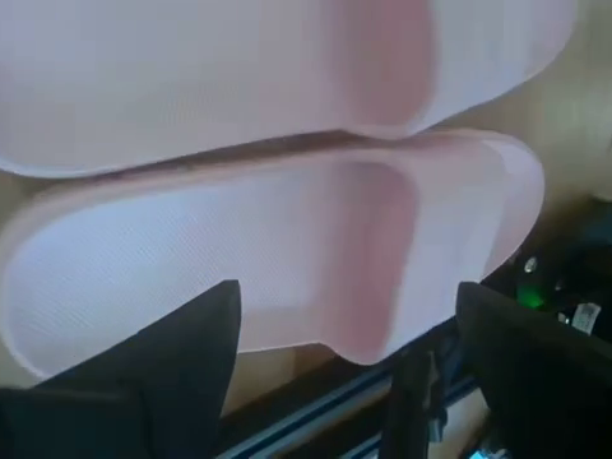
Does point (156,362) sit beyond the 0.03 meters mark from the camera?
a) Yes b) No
a
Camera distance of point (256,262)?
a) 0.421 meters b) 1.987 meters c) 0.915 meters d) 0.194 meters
d
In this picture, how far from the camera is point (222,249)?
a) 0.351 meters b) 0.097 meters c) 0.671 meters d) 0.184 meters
d
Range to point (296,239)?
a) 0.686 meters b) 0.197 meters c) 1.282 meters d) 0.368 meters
b
